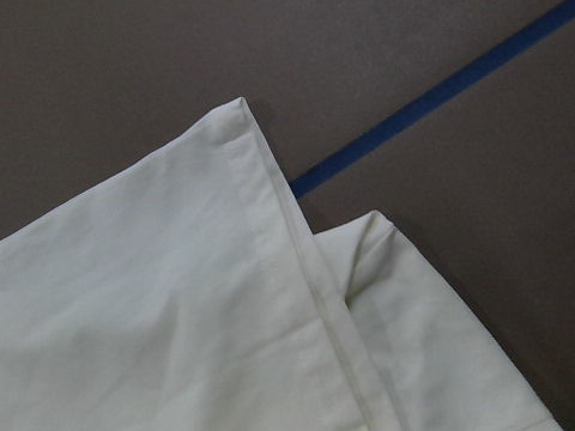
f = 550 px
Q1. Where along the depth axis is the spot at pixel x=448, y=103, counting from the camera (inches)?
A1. About 10.8 in

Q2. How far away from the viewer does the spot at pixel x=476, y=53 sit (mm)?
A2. About 273 mm

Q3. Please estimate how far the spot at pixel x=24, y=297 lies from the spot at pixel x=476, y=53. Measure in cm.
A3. About 27.4 cm

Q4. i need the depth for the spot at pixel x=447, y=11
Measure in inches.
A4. About 11.0 in

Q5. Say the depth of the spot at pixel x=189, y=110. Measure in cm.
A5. About 31.0 cm

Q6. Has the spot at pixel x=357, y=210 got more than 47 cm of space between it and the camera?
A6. No

